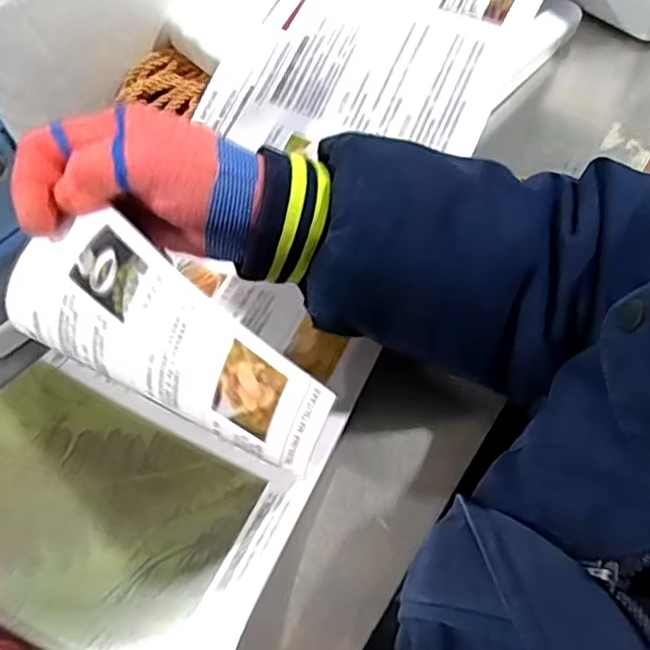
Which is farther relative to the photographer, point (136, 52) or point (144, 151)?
point (136, 52)

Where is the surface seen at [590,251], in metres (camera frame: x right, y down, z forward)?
(0.145, -0.040, 0.309)

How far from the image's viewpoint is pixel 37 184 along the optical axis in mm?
289

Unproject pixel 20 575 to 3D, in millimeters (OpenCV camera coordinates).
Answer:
(-129, 109, 289)

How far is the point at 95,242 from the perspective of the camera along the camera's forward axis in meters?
0.283

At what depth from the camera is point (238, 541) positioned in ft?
1.090

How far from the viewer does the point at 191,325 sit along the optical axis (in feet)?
0.840

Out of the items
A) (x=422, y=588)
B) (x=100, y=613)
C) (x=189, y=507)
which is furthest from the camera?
(x=189, y=507)

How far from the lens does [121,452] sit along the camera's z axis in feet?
1.116

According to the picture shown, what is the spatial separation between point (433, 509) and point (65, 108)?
0.388m

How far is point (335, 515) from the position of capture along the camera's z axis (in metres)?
0.353

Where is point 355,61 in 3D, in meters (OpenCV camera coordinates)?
(0.025, -0.189, 0.434)

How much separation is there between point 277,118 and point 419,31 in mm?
119

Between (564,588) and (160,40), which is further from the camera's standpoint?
(160,40)

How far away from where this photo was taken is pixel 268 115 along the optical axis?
438 millimetres

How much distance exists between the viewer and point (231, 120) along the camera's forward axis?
44.1 centimetres

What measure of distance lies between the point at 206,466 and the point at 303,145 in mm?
226

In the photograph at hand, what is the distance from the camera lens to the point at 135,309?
27.0 cm

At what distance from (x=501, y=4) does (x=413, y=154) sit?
18.8 centimetres

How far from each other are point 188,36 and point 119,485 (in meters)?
0.338

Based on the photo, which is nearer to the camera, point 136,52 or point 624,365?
point 624,365

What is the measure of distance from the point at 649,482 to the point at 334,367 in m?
0.199

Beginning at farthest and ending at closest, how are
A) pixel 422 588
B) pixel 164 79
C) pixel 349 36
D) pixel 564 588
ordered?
pixel 164 79, pixel 349 36, pixel 422 588, pixel 564 588
